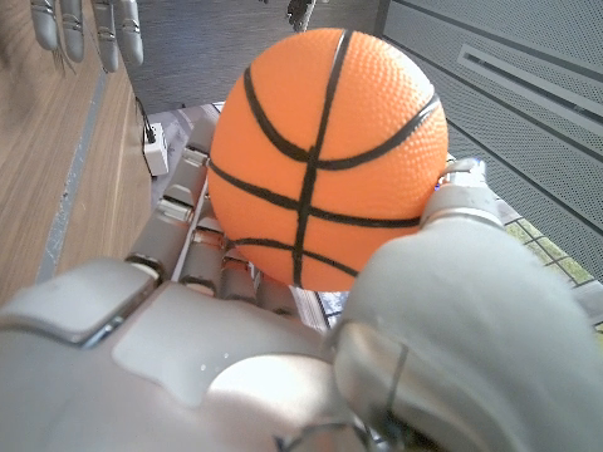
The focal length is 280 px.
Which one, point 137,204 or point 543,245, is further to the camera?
point 543,245

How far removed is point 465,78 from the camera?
4.875ft

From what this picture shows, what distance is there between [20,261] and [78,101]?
263 mm

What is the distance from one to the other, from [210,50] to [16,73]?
1.722 meters

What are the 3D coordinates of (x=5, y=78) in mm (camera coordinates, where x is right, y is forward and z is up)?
(-253, 216, 117)

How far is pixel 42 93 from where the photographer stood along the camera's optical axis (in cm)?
26.6

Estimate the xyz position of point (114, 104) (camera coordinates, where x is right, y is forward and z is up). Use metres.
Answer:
(-0.372, 0.523, 0.222)

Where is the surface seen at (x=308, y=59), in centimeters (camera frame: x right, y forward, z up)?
(0.2, 9.6, 5.1)

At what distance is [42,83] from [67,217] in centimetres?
13.4

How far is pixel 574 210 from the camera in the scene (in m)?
1.167

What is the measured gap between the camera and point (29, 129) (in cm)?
23.4

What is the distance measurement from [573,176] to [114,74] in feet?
5.033

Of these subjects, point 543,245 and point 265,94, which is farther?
point 543,245

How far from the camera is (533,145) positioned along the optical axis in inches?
49.98

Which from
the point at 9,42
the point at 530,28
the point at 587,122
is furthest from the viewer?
the point at 530,28

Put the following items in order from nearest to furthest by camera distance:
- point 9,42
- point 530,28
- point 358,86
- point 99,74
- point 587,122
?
point 358,86 → point 9,42 → point 99,74 → point 587,122 → point 530,28

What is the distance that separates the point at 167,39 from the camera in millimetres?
1561

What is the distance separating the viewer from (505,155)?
4.469 ft

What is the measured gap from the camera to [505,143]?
1358 mm

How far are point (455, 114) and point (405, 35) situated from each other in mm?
618

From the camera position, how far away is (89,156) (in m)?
0.355

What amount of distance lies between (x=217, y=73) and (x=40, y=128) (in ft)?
5.796

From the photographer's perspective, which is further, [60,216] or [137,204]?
[137,204]
